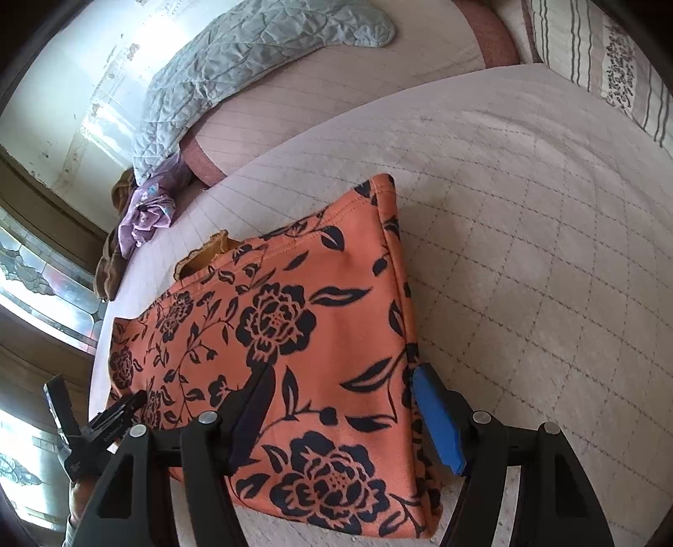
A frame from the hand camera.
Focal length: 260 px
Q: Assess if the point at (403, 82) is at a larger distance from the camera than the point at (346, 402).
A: Yes
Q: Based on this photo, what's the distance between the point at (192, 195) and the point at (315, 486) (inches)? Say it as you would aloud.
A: Twenty-five inches
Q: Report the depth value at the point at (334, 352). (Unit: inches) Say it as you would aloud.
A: Six inches
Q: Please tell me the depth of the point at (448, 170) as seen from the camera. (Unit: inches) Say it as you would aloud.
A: Eight inches
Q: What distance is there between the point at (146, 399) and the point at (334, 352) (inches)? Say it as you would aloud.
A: Ten inches
